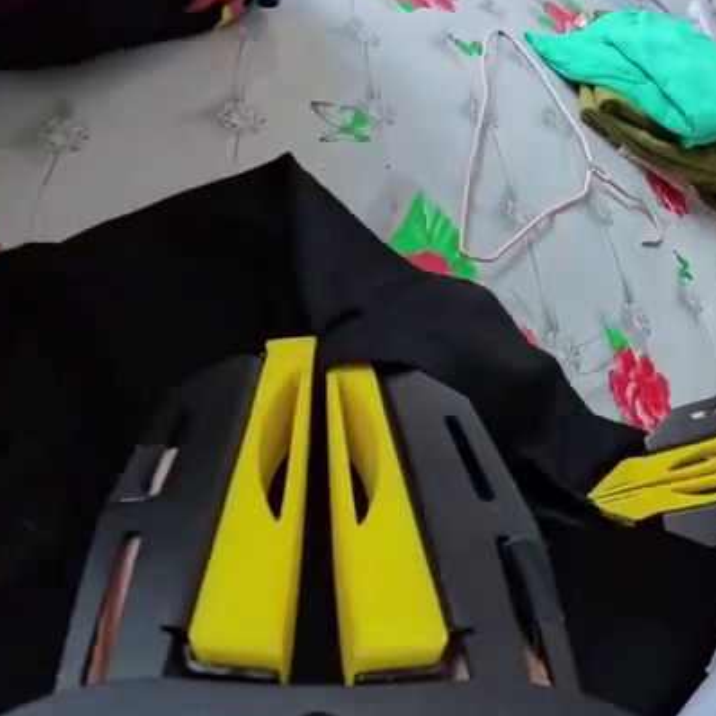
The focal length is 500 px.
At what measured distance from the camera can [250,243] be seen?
1.017ft

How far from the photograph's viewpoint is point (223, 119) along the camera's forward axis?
358mm

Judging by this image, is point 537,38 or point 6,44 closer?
point 6,44

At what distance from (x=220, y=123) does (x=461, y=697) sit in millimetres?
393

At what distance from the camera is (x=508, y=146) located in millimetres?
484

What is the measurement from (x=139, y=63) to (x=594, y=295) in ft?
1.468

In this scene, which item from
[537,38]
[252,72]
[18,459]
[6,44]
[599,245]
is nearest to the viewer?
[18,459]

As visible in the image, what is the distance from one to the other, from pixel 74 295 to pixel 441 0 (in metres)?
0.632

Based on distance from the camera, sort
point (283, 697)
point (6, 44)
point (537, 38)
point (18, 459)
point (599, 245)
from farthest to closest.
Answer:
1. point (537, 38)
2. point (599, 245)
3. point (6, 44)
4. point (18, 459)
5. point (283, 697)

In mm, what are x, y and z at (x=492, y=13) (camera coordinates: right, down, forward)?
(206, -511, 639)

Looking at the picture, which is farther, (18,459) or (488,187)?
(488,187)

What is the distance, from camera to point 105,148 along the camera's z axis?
30.9 centimetres

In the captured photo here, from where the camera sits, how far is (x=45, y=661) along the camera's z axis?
7.44 inches

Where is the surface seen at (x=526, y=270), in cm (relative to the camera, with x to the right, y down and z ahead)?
(14.3, -7.4, 41.4)

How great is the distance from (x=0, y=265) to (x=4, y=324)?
35mm

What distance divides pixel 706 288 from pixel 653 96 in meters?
0.257

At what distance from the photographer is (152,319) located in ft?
0.899

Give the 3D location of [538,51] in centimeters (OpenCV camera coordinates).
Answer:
(26.5, -43.7, 62.3)

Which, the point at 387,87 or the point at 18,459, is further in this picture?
the point at 387,87

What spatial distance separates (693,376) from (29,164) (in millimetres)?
619

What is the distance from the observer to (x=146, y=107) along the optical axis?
33.5 cm

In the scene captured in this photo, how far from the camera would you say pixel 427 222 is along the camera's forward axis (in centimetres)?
39.2

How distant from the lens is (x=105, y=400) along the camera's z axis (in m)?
0.248
